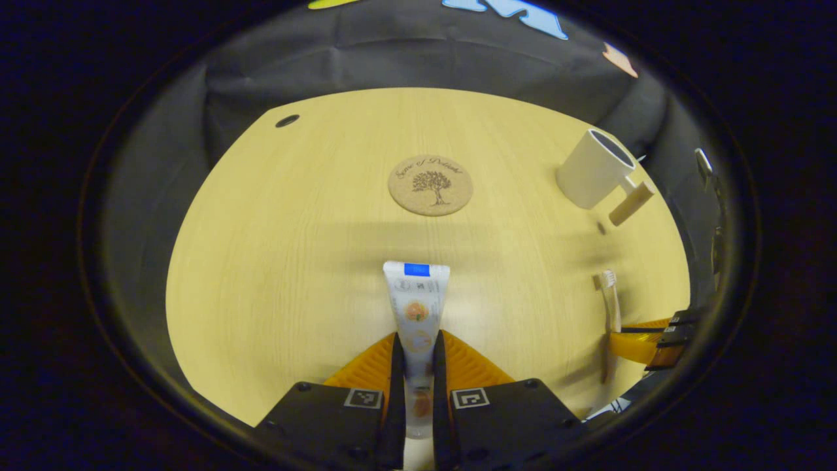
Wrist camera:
The breadth of the round coaster at (431,188) is about 92 millimetres.
From the lens, the round coaster at (431,188) is about 216 millimetres away.
